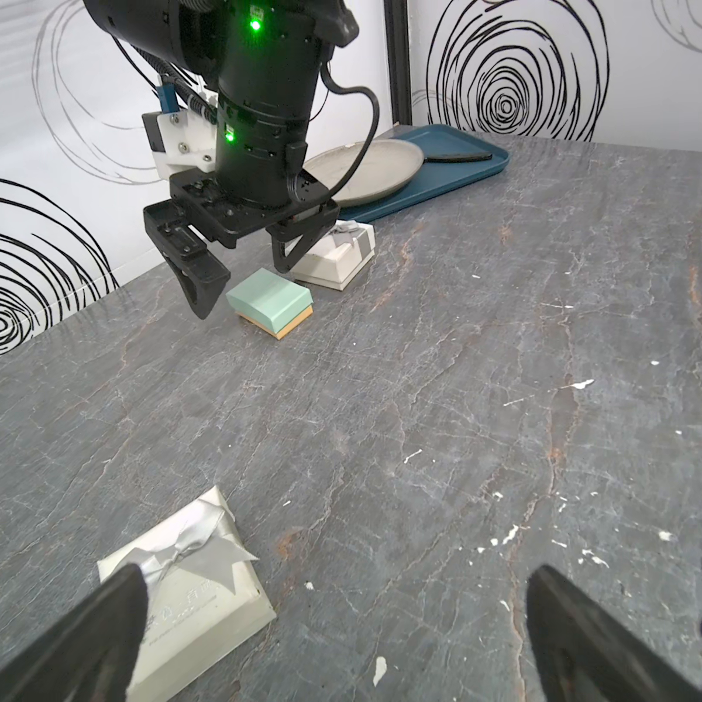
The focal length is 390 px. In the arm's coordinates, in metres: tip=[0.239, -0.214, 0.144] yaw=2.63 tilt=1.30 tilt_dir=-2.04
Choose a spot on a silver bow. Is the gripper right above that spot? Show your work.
Silver bow: pixel (185, 542)
Spot straight below the gripper: (394, 693)
Error right in the image: about -0.105 m
Error up in the image: about 0.059 m
Image right, in the arm's axes = (cos(yaw), sin(yaw)) = (cos(2.63), sin(2.63)) = (-0.872, 0.490)
Image up, in the arm's axes = (-sin(yaw), cos(yaw)) = (-0.490, -0.872)
Move = error right * image right + error up * image up = -0.105 * (-0.872, 0.490) + 0.059 * (-0.490, -0.872) = (0.063, -0.103) m
Goal = tip + move = (0.239, -0.214) + (0.063, -0.103) = (0.302, -0.317) m
Length of the move = sqrt(0.063^2 + (-0.103)^2) = 0.121 m
Lined up (within 0.02 m)? 0.121 >= 0.02, so no
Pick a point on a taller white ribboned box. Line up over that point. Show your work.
Taller white ribboned box: pixel (337, 261)
Spot straight below the gripper: (394, 693)
Error right in the image: about -0.020 m
Error up in the image: about 0.321 m
Image right, in the arm's axes = (cos(yaw), sin(yaw)) = (cos(2.63), sin(2.63)) = (-0.872, 0.490)
Image up, in the arm's axes = (-sin(yaw), cos(yaw)) = (-0.490, -0.872)
Move = error right * image right + error up * image up = -0.020 * (-0.872, 0.490) + 0.321 * (-0.490, -0.872) = (-0.140, -0.290) m
Goal = tip + move = (0.239, -0.214) + (-0.140, -0.290) = (0.099, -0.504) m
Length of the move = sqrt((-0.140)^2 + (-0.290)^2) = 0.322 m
Lined up before the move (within 0.02 m)? 0.322 >= 0.02, so no
